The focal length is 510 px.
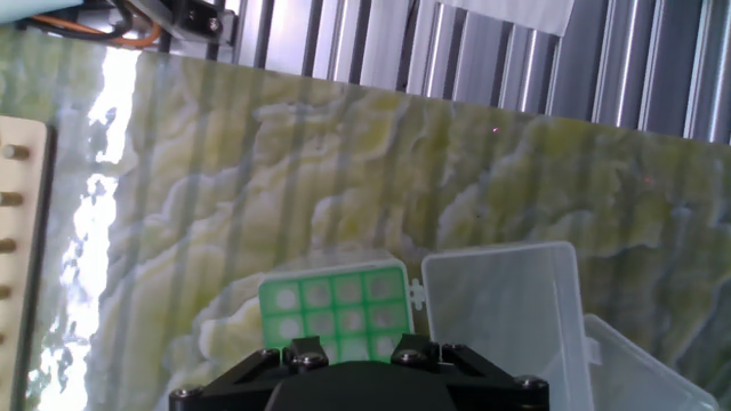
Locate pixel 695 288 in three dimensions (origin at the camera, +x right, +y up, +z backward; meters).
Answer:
(0.270, -0.073, -0.429)

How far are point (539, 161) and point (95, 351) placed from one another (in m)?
0.40

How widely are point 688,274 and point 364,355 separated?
0.992 ft

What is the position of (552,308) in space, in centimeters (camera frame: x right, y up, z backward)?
(15.1, -8.9, -42.8)

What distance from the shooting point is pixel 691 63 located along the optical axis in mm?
435

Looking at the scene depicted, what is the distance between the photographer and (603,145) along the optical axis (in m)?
0.43

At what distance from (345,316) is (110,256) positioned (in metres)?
0.24

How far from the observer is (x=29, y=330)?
1.386ft

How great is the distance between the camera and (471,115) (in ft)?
1.41

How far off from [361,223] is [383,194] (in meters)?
0.03

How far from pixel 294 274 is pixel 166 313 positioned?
0.19 m

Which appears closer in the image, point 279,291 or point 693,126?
point 279,291

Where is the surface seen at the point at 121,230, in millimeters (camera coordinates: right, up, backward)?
(-203, -24, -425)

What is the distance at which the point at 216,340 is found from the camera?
42.4 centimetres

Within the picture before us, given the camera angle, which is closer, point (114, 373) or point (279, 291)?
point (279, 291)

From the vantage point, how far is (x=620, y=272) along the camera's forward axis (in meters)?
0.43

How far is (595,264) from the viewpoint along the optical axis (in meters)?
0.43

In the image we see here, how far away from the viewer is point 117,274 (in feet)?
1.39

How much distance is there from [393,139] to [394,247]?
89 millimetres

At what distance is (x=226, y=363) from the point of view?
0.42m
